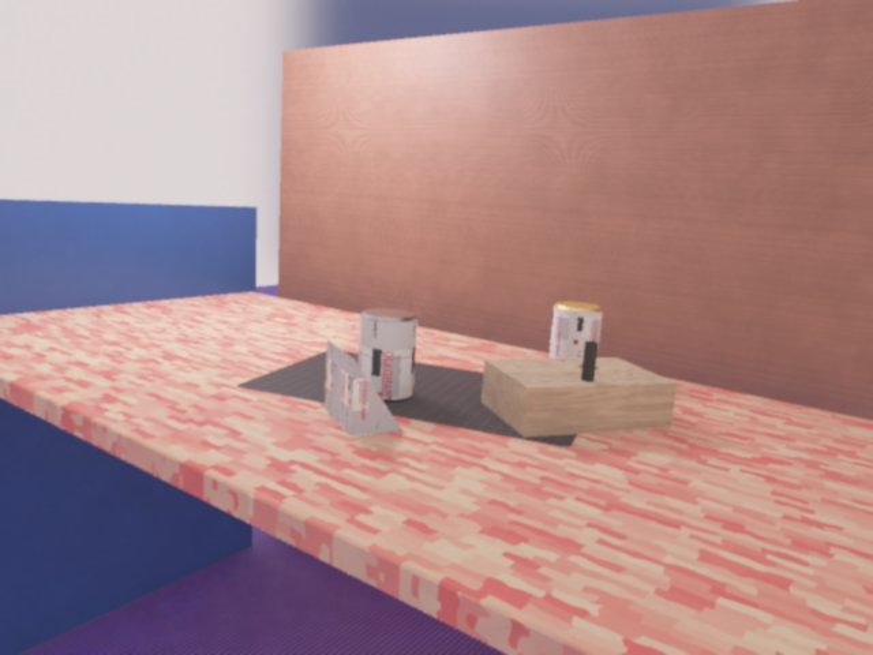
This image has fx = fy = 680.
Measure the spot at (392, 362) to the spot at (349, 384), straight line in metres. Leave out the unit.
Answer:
0.122
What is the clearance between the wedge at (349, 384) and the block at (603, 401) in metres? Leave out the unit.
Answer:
0.132
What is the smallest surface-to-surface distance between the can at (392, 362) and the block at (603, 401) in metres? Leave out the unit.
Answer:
0.090
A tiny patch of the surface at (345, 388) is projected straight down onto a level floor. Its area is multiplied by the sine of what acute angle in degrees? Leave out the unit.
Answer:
0
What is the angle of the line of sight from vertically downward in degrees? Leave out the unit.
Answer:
79
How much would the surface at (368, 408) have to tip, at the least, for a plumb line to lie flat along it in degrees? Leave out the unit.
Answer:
0
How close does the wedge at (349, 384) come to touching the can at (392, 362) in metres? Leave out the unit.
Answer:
0.012
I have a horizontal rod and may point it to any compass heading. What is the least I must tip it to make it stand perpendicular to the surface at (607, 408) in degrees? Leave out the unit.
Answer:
0
